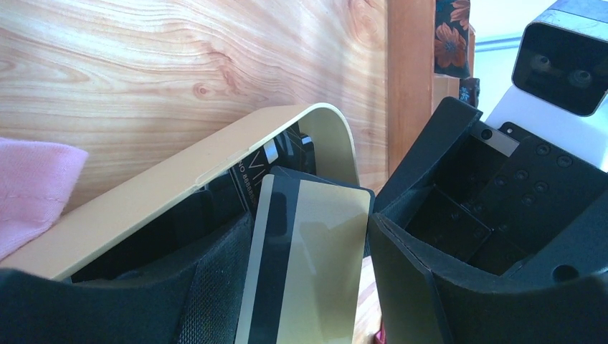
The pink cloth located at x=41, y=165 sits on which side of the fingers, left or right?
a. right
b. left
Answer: b
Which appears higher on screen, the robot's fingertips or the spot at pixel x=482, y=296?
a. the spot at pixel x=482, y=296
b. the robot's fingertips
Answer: b
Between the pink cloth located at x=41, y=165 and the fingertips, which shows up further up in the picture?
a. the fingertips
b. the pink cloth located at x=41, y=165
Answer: b
